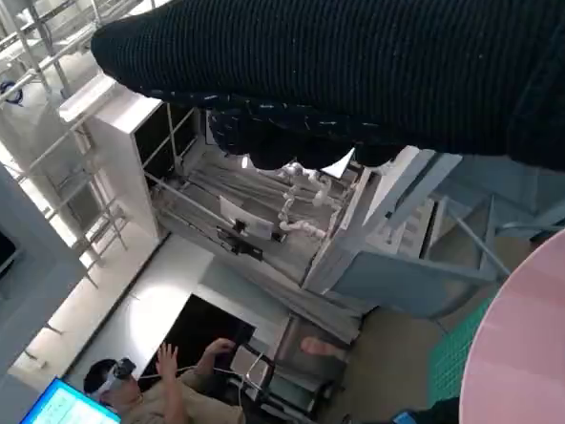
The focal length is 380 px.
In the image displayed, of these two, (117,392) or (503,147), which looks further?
(117,392)

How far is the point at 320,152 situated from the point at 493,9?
7.7 centimetres

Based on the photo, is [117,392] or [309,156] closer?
[309,156]

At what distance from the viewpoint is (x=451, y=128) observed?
0.07m

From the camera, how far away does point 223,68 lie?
0.08 meters

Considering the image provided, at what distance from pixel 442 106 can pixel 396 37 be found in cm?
1.5

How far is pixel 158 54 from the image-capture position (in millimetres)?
83

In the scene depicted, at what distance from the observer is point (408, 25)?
0.07m

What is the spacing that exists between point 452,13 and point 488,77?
0.01 metres

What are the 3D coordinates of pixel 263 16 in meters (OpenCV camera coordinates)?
(-0.004, -0.038, 0.074)

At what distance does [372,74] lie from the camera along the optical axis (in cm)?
7.0

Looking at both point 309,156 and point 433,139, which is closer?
point 433,139

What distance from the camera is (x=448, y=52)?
0.07 m

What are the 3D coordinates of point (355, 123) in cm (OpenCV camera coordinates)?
(1.5, -1.8, 7.7)

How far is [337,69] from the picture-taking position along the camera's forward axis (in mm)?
72

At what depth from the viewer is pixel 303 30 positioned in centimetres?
7.2

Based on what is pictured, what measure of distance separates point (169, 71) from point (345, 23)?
3.9cm

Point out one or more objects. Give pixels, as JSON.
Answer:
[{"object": "seated person", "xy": [159, 397]}]
